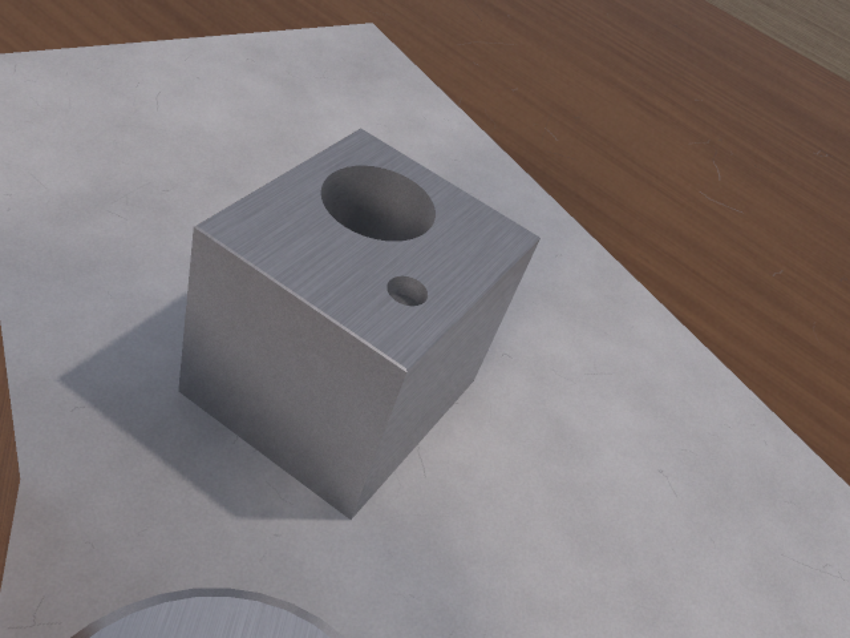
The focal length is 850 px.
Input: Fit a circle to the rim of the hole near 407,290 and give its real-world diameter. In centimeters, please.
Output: 1.1
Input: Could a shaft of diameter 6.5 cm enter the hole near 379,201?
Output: no
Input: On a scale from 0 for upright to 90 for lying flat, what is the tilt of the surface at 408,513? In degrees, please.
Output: 90
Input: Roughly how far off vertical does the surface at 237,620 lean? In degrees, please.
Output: 90
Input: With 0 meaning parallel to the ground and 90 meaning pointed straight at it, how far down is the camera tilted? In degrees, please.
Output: 43
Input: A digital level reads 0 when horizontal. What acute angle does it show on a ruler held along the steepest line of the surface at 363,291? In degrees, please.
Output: 0
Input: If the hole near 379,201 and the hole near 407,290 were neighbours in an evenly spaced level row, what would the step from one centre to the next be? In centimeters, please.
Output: 3.6
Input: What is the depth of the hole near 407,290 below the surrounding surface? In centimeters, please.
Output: 0.7
